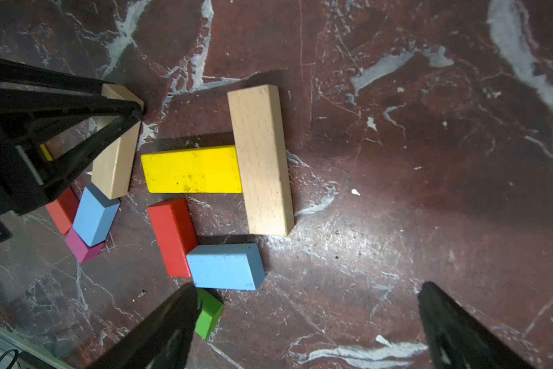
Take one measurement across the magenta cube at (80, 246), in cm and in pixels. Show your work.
True size ≈ 3.6 cm
Edges: (65, 240), (97, 254)
Size in pixels = √((97 − 65)² + (254 − 240)²) = 35 px
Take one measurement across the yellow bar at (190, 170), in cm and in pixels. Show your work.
True size ≈ 3.0 cm
Edges: (189, 149), (193, 192)
Size in pixels = √((193 − 189)² + (192 − 149)²) = 43 px
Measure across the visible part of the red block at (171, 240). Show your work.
True size ≈ 3.2 cm
Edges: (158, 244), (195, 233)
Size in pixels = √((195 − 158)² + (244 − 233)²) = 39 px
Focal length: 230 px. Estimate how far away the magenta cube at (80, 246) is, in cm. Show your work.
Depth = focal length × true size / size in pixels = 230 × 3.6 / 35 = 23.7 cm
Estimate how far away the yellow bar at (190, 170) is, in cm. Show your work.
Depth = focal length × true size / size in pixels = 230 × 3.0 / 43 = 16.0 cm
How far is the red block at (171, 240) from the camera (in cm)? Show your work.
Depth = focal length × true size / size in pixels = 230 × 3.2 / 39 = 18.9 cm
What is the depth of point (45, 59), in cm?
21.6
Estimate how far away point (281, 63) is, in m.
0.14
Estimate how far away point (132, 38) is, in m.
0.17
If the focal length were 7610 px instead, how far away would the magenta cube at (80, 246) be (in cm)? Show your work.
Depth = focal length × true size / size in pixels = 7610 × 3.6 / 35 = 782.7 cm
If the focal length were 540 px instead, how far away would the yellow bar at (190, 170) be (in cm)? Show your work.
Depth = focal length × true size / size in pixels = 540 × 3.0 / 43 = 37.7 cm
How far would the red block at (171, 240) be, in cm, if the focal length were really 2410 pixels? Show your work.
Depth = focal length × true size / size in pixels = 2410 × 3.2 / 39 = 197.7 cm
